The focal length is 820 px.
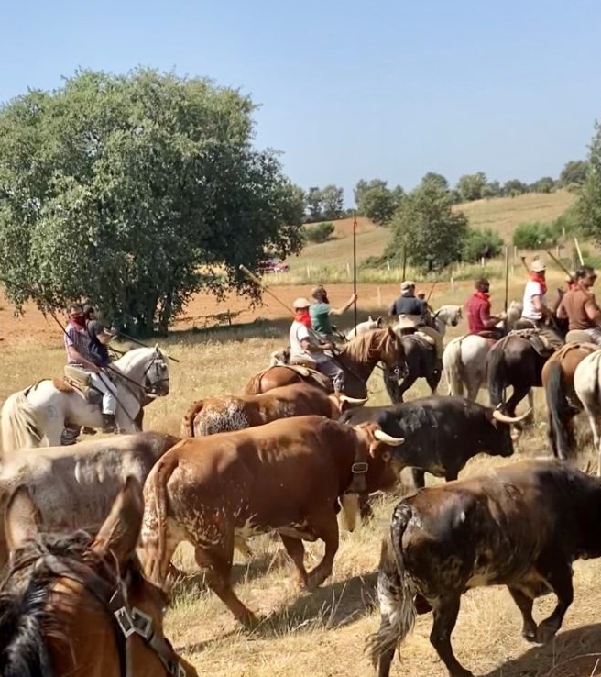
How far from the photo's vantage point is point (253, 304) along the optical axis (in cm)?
3386

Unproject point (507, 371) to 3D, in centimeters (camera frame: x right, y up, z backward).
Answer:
(309, -49, -1223)

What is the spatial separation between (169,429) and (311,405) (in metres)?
1.84

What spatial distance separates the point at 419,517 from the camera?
17.1 feet

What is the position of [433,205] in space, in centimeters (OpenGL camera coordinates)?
(730, 725, -4495)

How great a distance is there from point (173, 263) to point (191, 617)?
81.1 feet

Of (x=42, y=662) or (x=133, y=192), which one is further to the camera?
(x=133, y=192)

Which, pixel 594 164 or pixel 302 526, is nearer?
pixel 302 526

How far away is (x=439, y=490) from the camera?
540cm

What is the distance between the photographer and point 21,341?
34.3 meters

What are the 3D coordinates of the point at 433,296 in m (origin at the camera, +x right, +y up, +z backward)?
(5.66, 1.77, -34.72)

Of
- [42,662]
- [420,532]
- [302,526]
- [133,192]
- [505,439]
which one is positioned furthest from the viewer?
[133,192]

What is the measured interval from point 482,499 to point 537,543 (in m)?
0.57

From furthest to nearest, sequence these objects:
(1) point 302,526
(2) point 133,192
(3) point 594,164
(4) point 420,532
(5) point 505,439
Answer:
(3) point 594,164 > (2) point 133,192 > (5) point 505,439 > (1) point 302,526 > (4) point 420,532

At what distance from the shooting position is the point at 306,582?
23.9ft

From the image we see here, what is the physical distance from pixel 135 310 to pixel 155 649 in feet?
97.9

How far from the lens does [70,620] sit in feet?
7.09

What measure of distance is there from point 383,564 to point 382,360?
7.43 meters

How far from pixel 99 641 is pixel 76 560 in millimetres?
234

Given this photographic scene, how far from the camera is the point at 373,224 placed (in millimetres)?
79431

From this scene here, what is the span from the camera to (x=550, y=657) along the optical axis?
5.57 meters

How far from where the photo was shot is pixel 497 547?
17.6 feet
